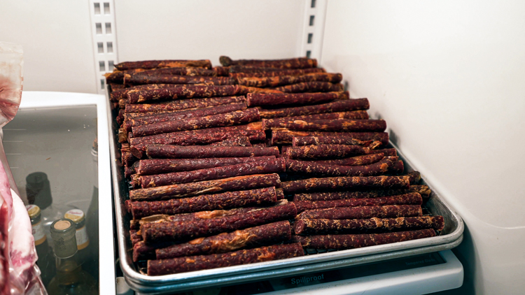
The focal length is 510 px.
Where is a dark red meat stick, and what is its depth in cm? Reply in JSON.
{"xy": [217, 242], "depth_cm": 66.1}
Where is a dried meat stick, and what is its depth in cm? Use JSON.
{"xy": [213, 224], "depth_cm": 67.5}
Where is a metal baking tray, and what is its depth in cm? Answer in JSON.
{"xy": [278, 265], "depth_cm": 63.9}
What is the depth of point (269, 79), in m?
1.012
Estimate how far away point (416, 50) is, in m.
0.845
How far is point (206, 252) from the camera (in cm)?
65.9
